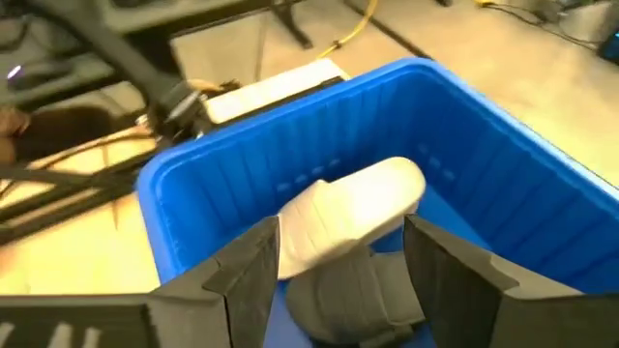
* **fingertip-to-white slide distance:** 31.0 centimeters
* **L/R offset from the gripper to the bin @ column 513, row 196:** 24.8 centimeters right
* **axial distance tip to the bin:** 28.0 centimeters
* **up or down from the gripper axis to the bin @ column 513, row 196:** down
